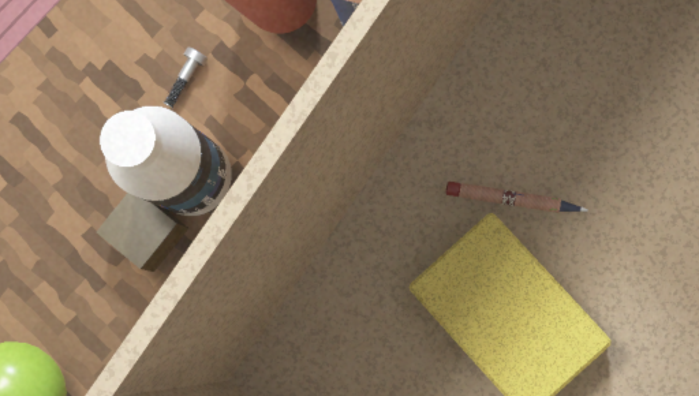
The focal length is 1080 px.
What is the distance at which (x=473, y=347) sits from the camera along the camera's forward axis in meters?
0.640

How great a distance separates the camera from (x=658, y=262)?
658 mm

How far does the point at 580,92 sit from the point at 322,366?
0.235 meters

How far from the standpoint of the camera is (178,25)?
72.0 cm

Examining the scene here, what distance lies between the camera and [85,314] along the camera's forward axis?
702 millimetres

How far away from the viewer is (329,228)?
671 mm

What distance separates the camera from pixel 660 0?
67.9cm

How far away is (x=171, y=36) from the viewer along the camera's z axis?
720mm

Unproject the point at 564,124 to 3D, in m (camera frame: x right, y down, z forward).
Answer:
(0.134, -0.046, 0.676)

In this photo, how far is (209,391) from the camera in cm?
61.2

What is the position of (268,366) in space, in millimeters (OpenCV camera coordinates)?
(-51, 106, 679)

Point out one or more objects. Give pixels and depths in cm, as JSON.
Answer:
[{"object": "bottle", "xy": [165, 160], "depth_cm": 59.7}, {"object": "pen", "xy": [511, 198], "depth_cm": 66.6}, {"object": "sponge", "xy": [509, 316], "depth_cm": 63.9}]
